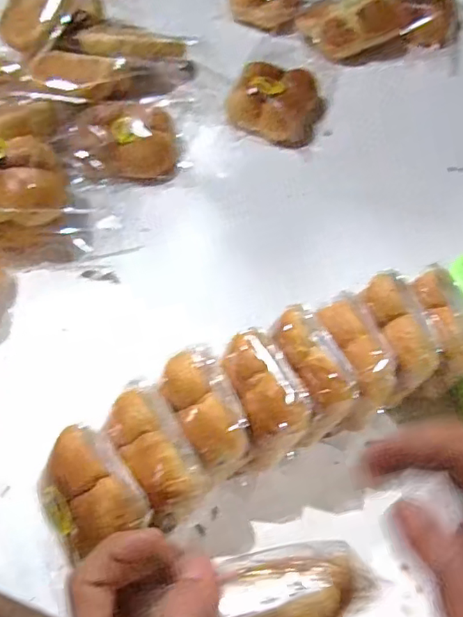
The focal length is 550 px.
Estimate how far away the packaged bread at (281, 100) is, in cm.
71.4
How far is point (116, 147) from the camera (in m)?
0.65
